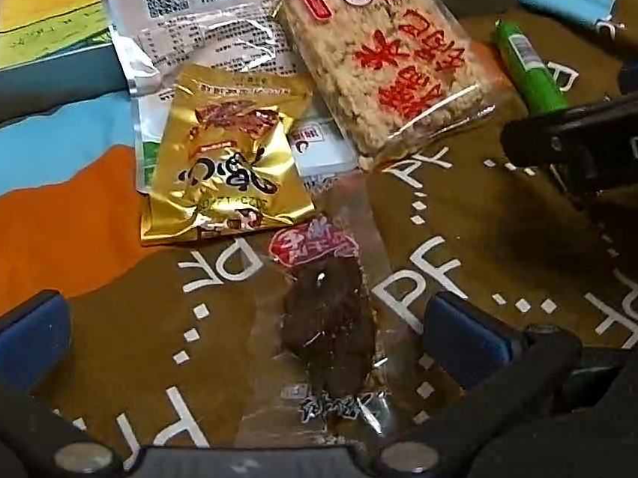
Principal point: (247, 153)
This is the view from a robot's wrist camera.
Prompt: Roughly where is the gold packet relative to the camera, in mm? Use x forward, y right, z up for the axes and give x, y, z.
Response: (209, -8, -6)

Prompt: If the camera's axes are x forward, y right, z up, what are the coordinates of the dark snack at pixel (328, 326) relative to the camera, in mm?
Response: (162, 24, -50)

